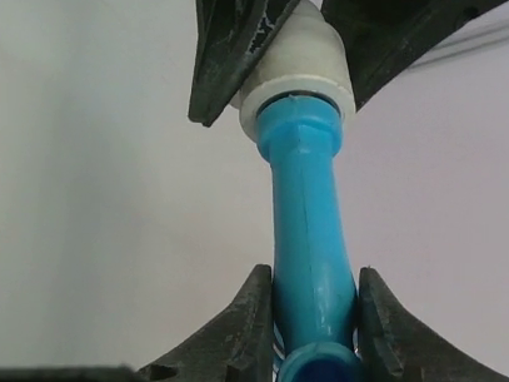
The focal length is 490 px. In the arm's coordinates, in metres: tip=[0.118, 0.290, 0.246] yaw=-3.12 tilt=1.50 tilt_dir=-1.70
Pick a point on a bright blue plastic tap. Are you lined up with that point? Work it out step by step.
Bright blue plastic tap: at (303, 204)
Going straight down, the gripper lands: left of the image
Gap right in the image ≈ -0.023 m (measured parallel to the ground, though from here the point appears right of the landing spot)
Gap up in the image ≈ 0.011 m
Image right, in the arm's axes = (cos(yaw), sin(yaw)) = (cos(-3.12), sin(-3.12)) = (-1.000, -0.022)
Image up, in the arm's axes = (-sin(yaw), cos(yaw)) = (0.022, -1.000)
Move = gap right × image right + gap up × image up = -0.023 × (-1.000, -0.022) + 0.011 × (0.022, -1.000) = (0.023, -0.010) m
Target = tip + move = (0.118, 0.290) + (0.023, -0.010) = (0.141, 0.280) m
Length of the move = √(0.023² + (-0.010)²) = 0.025 m
Lined up (within 0.02 m)? 0.025 ≥ 0.02, so no
